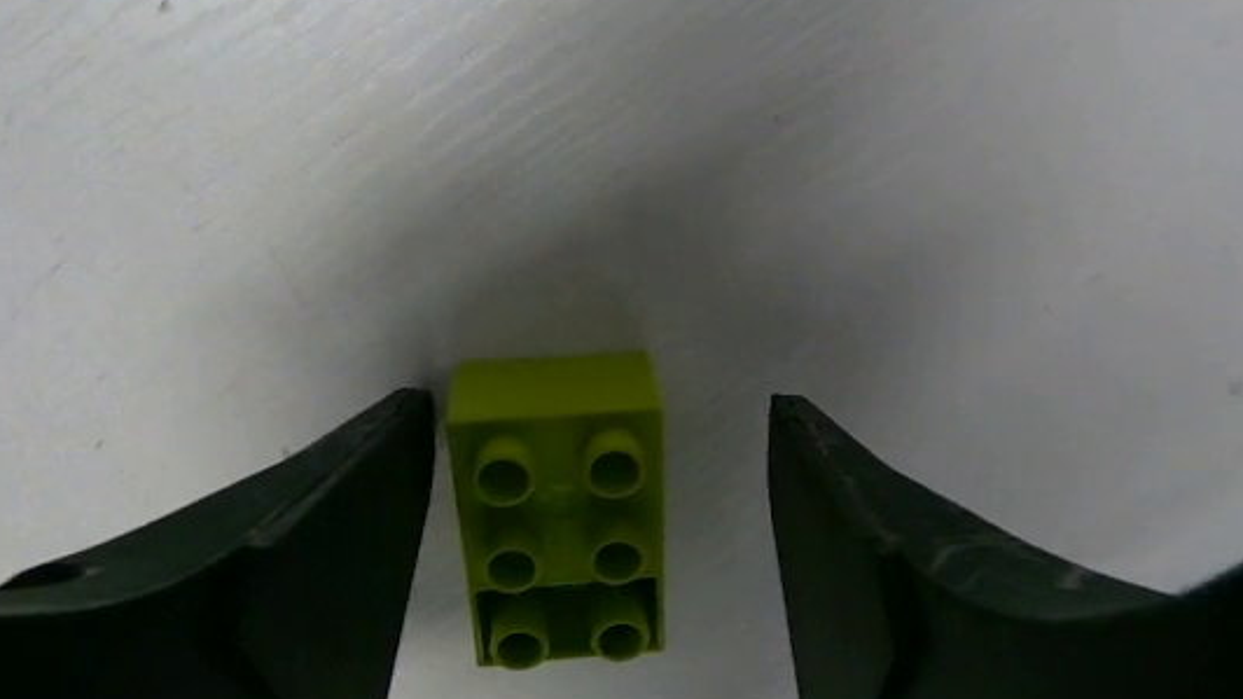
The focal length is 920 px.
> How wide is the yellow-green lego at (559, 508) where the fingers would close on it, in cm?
3.0 cm.
